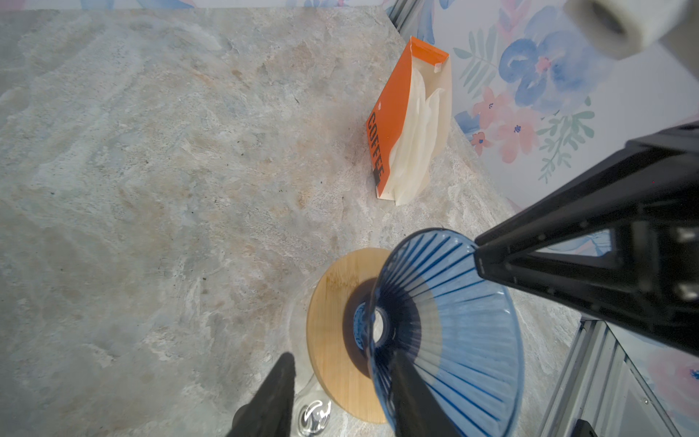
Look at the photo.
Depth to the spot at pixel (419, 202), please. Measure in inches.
Roughly 15.2 in
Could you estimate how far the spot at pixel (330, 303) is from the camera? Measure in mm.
Roughly 155 mm
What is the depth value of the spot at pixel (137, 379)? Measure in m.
Roughly 0.197 m
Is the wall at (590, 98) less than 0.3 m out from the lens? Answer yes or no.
No
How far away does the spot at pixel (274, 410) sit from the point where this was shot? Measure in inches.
Roughly 2.6 in
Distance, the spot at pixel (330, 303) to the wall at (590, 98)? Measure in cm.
Roughly 51.6 cm
